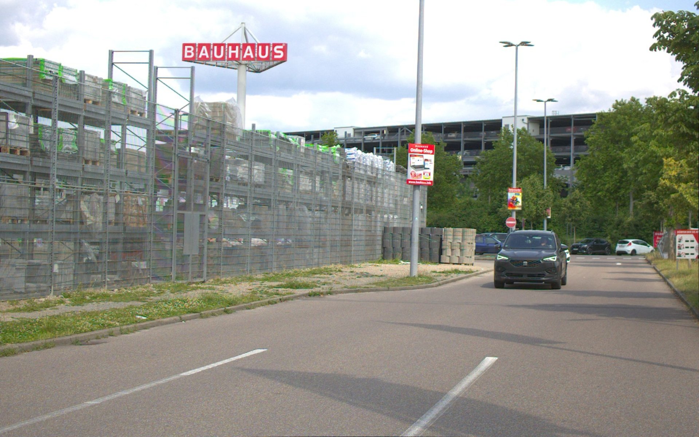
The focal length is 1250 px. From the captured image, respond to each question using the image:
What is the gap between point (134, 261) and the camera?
28.5m

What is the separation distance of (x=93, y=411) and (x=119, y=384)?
189 cm

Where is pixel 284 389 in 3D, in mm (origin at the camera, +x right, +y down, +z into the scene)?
(-594, 1649, 11773)

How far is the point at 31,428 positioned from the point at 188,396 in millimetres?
2105

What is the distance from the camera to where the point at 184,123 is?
2934 centimetres

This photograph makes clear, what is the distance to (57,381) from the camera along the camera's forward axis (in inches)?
487

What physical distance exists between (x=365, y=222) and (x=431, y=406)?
38.7 metres

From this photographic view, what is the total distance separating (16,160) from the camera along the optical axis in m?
22.2

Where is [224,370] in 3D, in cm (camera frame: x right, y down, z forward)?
(-133, 168, 1353)

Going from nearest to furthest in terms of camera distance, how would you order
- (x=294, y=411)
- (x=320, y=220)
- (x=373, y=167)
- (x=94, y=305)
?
(x=294, y=411)
(x=94, y=305)
(x=320, y=220)
(x=373, y=167)

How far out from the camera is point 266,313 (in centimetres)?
2314

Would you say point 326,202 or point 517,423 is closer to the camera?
point 517,423

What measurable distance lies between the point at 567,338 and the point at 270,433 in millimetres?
9785

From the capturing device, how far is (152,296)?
80.9 ft

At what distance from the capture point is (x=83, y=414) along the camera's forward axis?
33.3 ft

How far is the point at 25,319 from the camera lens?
61.3 ft

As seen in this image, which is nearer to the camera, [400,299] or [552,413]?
[552,413]

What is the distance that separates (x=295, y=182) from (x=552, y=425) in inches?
1252

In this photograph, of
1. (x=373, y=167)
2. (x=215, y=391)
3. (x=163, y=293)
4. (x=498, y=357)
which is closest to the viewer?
(x=215, y=391)

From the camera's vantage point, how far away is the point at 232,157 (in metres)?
32.9

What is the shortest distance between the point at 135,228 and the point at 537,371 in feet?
47.4

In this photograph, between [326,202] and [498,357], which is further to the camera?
[326,202]

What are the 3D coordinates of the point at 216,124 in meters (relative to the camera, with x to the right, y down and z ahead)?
(-3.32, -2.26, 31.60)
